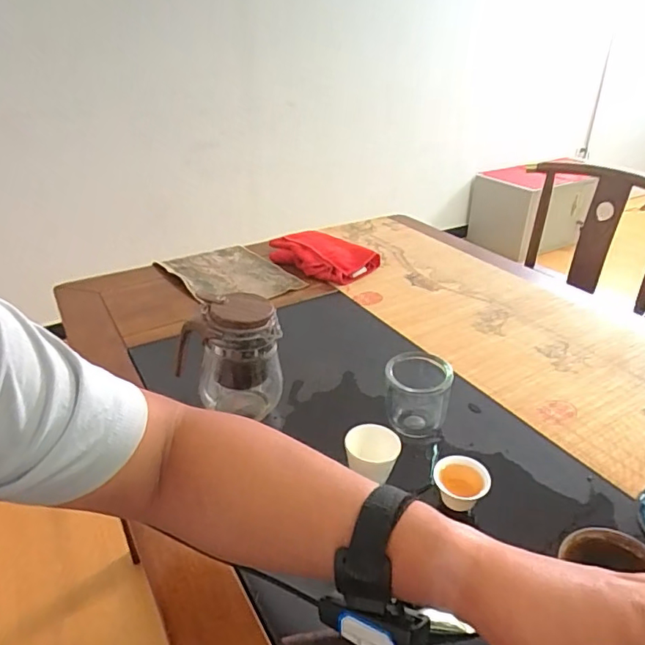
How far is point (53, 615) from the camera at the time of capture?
1.120 m

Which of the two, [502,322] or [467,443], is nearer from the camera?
[467,443]

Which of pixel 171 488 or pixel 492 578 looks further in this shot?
pixel 171 488

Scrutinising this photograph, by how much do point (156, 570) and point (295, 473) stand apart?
0.183 metres

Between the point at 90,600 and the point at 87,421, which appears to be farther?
the point at 90,600

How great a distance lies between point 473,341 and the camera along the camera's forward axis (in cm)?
74.3

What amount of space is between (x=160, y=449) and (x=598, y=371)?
575mm

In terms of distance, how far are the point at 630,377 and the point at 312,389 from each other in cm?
41.4

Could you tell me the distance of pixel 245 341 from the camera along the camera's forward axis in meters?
0.536

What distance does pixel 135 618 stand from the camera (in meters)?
1.101

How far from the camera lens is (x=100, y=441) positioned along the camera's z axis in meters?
0.312

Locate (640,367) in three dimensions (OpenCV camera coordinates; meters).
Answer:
(0.425, 0.060, 0.680)

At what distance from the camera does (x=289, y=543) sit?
1.084 feet

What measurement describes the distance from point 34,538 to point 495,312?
1.198 meters

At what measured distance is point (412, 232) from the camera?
1.122 meters

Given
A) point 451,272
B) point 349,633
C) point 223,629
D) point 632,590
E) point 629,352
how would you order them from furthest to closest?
point 451,272, point 629,352, point 223,629, point 349,633, point 632,590

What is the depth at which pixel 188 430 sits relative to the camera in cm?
35.8

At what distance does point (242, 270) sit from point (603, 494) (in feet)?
2.200

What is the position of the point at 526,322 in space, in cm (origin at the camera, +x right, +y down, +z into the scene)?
(31.4, -0.1, 78.3)

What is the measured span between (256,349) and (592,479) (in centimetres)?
37.3

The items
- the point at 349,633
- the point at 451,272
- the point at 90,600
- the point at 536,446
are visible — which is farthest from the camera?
the point at 90,600

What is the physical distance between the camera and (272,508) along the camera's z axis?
334mm

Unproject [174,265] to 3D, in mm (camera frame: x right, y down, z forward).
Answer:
(-279, -107, 959)
